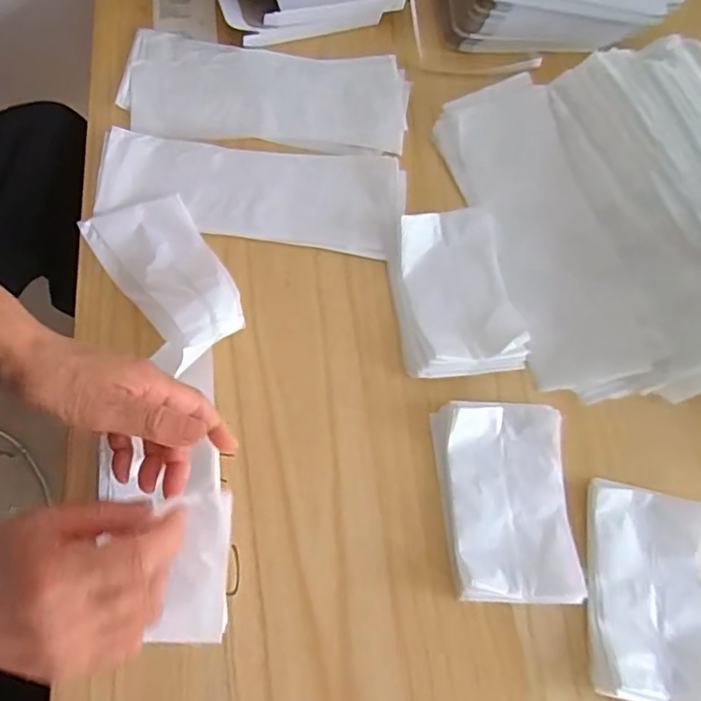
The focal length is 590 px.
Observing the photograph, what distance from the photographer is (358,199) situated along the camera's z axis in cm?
50.0

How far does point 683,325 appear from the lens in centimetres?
48.2

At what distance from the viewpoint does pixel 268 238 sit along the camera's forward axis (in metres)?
0.48

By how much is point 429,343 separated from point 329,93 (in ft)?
0.80

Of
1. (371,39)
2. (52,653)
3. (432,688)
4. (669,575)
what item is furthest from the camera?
(371,39)

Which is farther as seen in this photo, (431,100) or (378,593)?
(431,100)

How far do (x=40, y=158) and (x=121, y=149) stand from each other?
0.373ft

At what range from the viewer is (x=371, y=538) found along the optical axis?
43.8 cm

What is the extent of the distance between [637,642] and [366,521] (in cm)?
18.4

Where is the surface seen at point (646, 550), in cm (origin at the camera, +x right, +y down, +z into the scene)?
(19.2, 13.0, 47.3)

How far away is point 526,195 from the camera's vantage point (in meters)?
0.52

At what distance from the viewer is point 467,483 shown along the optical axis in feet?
1.51

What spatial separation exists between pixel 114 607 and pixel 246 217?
1.011ft

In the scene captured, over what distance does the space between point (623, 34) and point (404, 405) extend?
1.312 feet

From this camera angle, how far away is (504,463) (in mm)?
468

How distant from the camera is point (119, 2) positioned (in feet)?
1.63

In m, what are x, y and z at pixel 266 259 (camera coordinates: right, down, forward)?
(-0.072, -0.077, 0.479)

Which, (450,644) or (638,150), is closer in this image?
(450,644)

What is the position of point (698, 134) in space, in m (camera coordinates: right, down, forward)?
(0.263, -0.174, 0.511)

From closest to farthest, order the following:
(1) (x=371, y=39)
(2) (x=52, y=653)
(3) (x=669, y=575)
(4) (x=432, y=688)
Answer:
1. (2) (x=52, y=653)
2. (4) (x=432, y=688)
3. (3) (x=669, y=575)
4. (1) (x=371, y=39)

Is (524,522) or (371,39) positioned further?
(371,39)

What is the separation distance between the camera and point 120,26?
1.620ft

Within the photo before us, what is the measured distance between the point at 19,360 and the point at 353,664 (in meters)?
0.29
